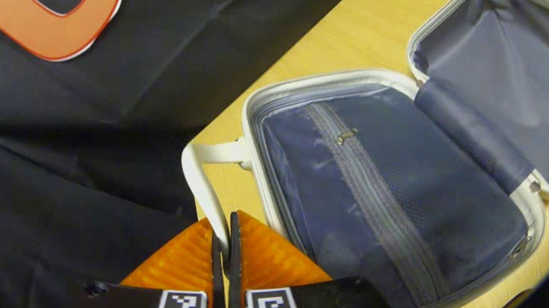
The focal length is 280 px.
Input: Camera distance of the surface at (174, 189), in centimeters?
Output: 67.8 centimeters, roughly.
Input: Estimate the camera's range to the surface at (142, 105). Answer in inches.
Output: Somewhere near 18.7 inches.
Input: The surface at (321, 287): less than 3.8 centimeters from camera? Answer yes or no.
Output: No.
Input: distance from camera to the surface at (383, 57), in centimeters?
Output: 38.1 centimeters.
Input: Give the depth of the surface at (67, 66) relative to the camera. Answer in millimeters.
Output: It's roughly 370 millimeters from the lens.
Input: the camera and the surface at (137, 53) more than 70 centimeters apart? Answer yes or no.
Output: No.
